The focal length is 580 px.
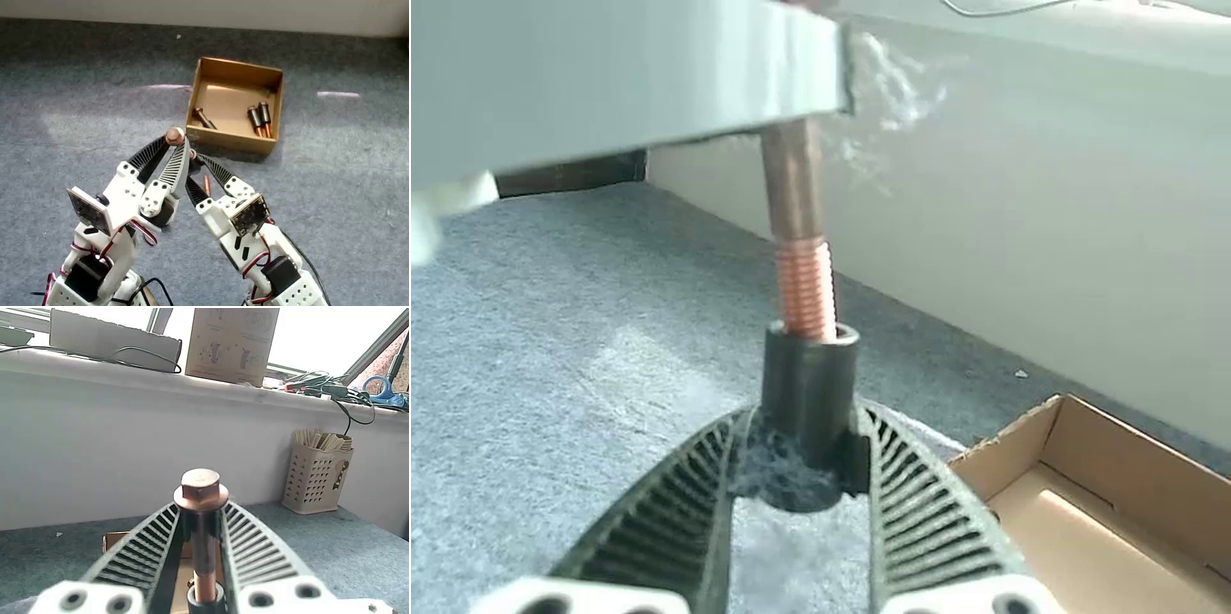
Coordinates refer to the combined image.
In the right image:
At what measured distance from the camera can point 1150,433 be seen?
42.8cm

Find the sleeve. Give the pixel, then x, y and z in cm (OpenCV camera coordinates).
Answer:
(811, 376), at (-0.4, 1.2, 10.4)

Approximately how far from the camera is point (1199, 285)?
1.333 feet

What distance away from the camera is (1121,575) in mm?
296

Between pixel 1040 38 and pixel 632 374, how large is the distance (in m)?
0.364

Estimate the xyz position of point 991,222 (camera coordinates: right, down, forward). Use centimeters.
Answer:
(13.1, -7.2, 49.1)

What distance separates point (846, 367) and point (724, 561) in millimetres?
38

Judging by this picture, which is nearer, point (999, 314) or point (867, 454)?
point (867, 454)

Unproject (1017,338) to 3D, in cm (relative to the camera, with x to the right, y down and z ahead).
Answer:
(15.8, 2.7, 50.3)

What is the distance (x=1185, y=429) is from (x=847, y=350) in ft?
1.413

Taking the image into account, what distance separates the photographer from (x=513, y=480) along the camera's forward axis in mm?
288

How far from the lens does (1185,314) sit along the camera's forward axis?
1.367ft

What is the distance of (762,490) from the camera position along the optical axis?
107mm

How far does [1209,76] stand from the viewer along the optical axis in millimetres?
366

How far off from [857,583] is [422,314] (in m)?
0.353

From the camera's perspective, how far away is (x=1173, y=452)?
312 millimetres

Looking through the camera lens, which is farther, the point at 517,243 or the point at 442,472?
the point at 517,243

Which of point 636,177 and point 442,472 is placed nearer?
point 442,472
